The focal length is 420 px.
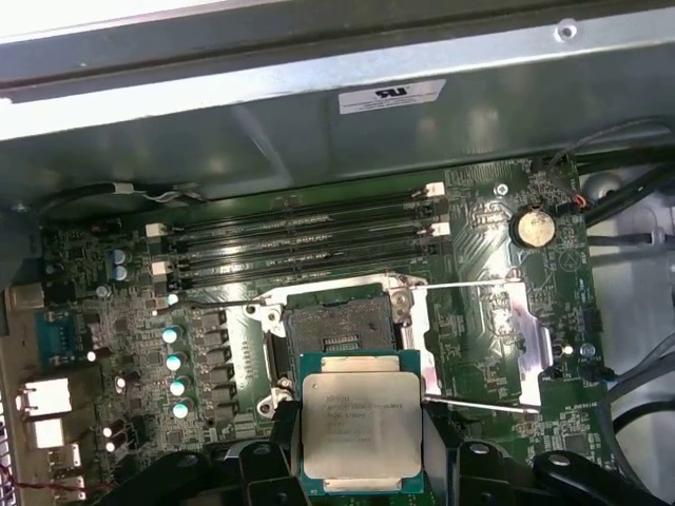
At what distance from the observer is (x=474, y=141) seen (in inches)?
7.64

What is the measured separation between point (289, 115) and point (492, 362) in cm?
17.8

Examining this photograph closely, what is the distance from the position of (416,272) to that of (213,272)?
11.2 cm

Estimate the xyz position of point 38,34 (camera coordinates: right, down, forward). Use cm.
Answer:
(-5.9, -4.5, 8.3)

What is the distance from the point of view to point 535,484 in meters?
0.101

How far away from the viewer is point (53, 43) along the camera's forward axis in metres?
0.083

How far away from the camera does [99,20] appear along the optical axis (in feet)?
0.271

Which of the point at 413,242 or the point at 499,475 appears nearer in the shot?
the point at 499,475

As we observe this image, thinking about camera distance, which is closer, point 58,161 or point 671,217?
point 58,161

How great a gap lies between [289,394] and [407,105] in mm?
161

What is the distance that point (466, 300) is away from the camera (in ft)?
0.759

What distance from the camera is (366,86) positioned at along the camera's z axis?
0.290 feet

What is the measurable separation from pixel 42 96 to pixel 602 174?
0.891 ft

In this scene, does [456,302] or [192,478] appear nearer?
[192,478]

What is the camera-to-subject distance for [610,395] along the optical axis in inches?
8.25

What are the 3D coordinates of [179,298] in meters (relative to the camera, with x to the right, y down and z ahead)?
(-0.087, 0.023, 0.234)

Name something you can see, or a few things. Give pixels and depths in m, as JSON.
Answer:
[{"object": "motherboard", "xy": [496, 226], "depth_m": 0.231}, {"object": "cpu cover", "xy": [528, 344], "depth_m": 0.186}]

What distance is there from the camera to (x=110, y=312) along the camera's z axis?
235 mm
